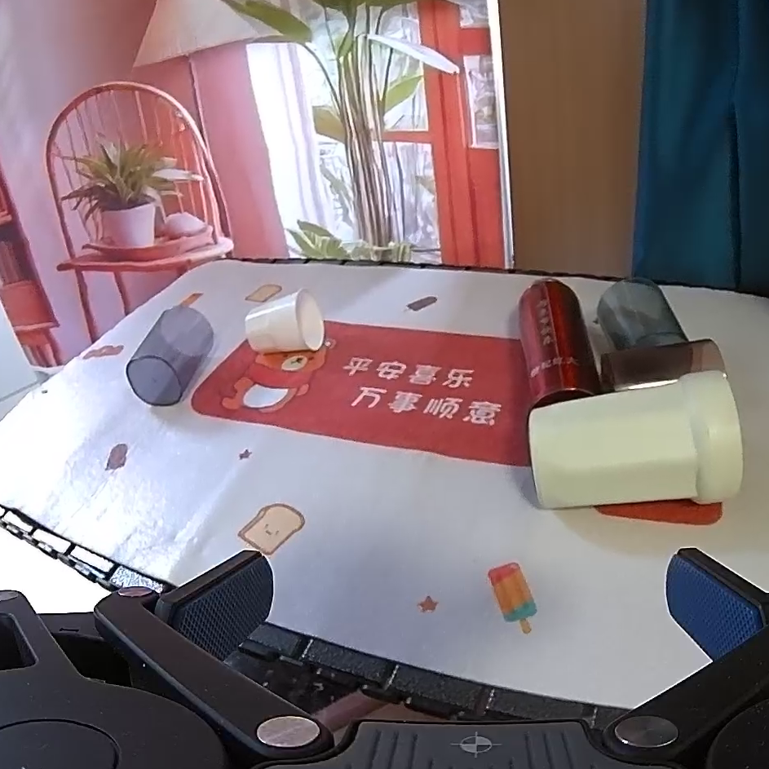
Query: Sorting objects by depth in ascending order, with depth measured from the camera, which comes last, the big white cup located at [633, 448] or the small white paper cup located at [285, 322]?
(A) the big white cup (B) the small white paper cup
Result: (B)
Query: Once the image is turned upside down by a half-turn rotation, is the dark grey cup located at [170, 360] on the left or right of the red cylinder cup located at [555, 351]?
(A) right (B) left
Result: (A)
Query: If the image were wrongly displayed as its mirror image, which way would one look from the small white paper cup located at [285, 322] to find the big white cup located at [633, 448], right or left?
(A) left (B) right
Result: (A)
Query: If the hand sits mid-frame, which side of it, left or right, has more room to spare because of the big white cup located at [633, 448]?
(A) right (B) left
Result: (B)
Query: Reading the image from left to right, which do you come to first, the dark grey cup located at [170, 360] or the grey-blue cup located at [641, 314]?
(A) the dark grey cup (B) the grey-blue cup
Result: (A)
